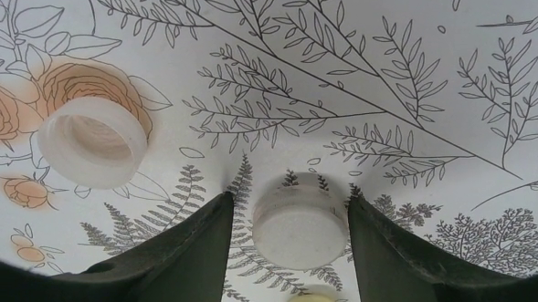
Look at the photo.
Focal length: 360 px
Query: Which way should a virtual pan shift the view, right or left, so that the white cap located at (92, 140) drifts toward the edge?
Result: right
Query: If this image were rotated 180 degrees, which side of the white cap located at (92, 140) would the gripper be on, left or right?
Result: left
